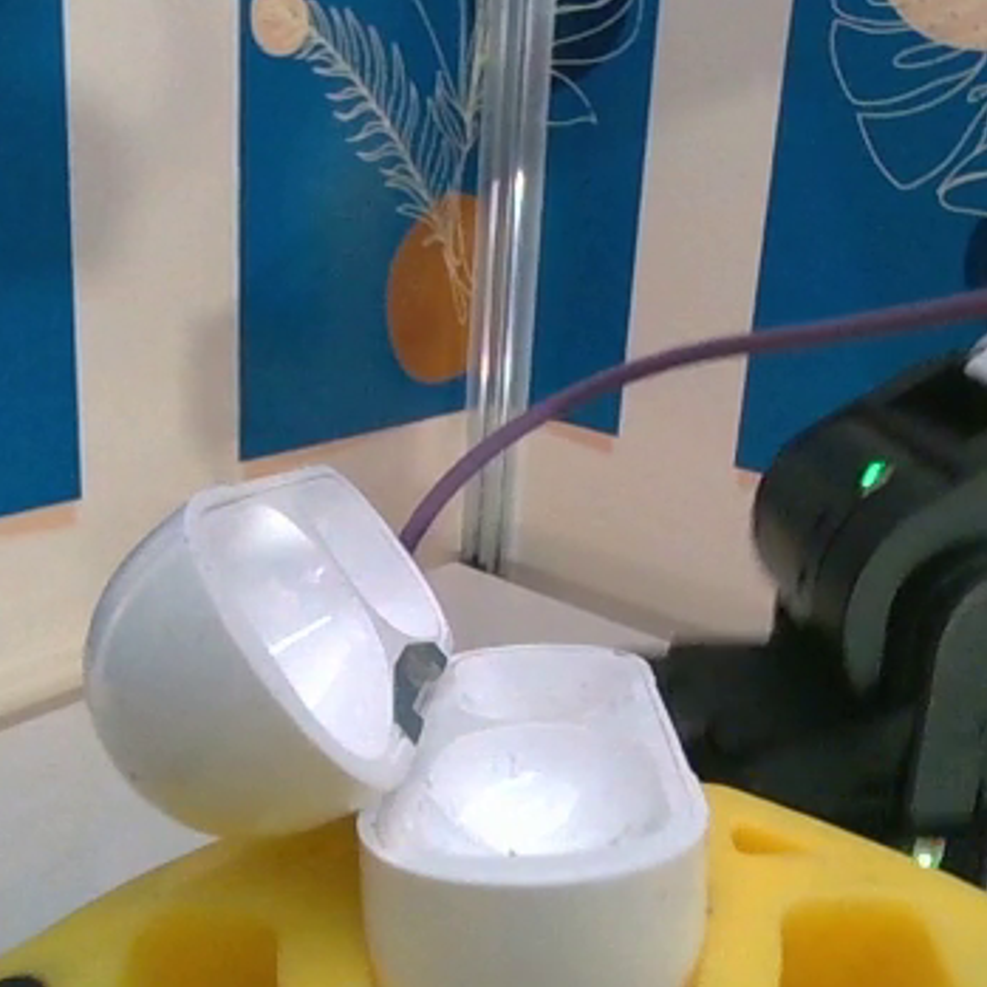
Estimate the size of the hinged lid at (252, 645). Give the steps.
Actual span: about 2.1 cm
Opposite edges: (162, 525), (369, 801)
Apparent span = sqrt((369 - 162)^2 + (801 - 525)^2) = 345 px
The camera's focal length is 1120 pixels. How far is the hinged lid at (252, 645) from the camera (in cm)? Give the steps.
Distance = focal length * actual span / apparent span = 1120 * 2.1 / 345 = 6.8 cm
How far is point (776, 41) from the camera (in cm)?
80.6
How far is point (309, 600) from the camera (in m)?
0.072
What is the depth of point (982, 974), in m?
0.060
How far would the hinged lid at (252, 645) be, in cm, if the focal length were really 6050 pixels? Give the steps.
Distance = focal length * actual span / apparent span = 6050 * 2.1 / 345 = 36.8 cm
